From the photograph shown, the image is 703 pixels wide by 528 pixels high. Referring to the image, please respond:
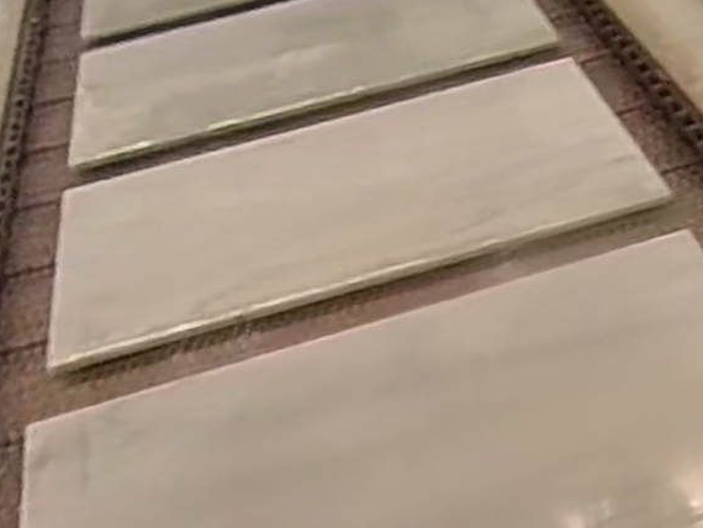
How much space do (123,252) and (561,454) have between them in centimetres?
45.0

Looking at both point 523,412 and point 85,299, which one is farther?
point 85,299

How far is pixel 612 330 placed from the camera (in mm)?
800

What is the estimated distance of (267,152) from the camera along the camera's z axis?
38.05 inches

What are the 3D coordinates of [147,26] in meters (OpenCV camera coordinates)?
(-0.273, -0.320, 1.406)

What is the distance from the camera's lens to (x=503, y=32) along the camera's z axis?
45.96 inches

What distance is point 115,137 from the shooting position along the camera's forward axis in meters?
1.197

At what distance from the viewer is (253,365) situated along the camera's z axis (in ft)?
2.712

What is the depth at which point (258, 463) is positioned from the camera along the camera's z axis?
30.13 inches

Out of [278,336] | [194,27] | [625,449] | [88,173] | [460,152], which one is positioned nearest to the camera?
[625,449]

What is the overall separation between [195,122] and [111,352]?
36.8cm

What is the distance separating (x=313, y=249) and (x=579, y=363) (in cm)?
27.8

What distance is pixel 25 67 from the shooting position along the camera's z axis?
1369mm

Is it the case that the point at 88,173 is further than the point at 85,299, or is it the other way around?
the point at 88,173

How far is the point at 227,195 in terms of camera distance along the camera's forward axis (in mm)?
951

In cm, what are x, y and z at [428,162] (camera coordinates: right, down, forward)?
(7.6, -9.9, 95.8)

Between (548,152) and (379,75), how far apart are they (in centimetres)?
28.8

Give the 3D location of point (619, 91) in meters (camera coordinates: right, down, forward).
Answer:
(0.290, -0.186, 1.043)

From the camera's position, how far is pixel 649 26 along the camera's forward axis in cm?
115.4

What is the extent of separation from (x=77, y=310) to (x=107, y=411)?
135mm

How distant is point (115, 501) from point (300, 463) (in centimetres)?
13.9

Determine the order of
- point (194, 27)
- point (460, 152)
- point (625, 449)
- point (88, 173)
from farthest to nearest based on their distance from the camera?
point (194, 27) > point (88, 173) > point (460, 152) > point (625, 449)

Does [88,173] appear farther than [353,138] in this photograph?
Yes
